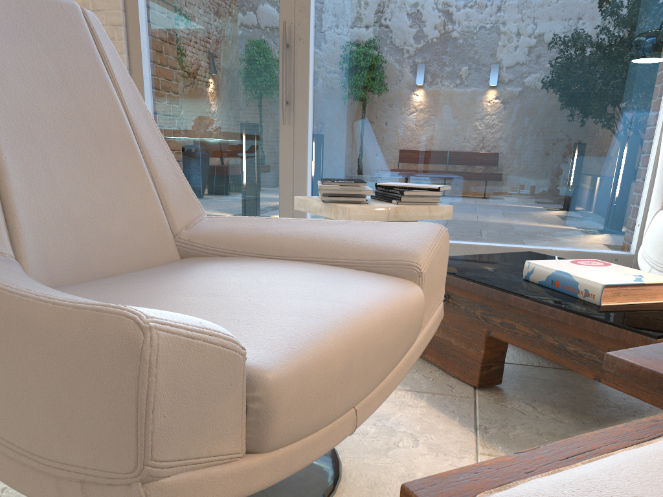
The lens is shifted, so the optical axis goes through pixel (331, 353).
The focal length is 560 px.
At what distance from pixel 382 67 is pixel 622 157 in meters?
1.36

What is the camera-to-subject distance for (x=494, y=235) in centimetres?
321

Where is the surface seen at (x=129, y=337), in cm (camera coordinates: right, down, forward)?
(-20, -2, 57)

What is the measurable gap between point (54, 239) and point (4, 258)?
0.15 metres

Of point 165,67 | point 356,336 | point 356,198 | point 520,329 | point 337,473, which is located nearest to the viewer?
point 356,336

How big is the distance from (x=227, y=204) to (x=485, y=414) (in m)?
2.45

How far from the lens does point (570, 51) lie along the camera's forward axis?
9.34 feet

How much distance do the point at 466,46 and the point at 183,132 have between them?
1.69 meters

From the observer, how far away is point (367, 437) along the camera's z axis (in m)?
1.45

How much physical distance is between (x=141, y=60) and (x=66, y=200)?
2.55 meters

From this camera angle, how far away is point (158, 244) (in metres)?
1.39

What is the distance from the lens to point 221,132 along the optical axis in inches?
133

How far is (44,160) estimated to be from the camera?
45.9 inches

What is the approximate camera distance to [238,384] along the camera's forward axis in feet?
2.36

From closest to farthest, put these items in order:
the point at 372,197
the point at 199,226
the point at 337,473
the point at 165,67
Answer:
the point at 337,473
the point at 199,226
the point at 372,197
the point at 165,67

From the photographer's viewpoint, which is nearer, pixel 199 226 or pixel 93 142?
pixel 93 142

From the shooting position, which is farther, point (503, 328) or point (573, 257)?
point (573, 257)

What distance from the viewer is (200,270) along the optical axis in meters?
1.25

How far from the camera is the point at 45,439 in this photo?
0.66 metres

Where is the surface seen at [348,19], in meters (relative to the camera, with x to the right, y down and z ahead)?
(0.09, -1.79, 3.02)

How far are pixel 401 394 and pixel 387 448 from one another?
0.34 meters

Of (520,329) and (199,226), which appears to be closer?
(199,226)

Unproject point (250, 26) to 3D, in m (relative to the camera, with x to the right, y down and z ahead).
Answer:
(-0.45, -1.83, 3.14)
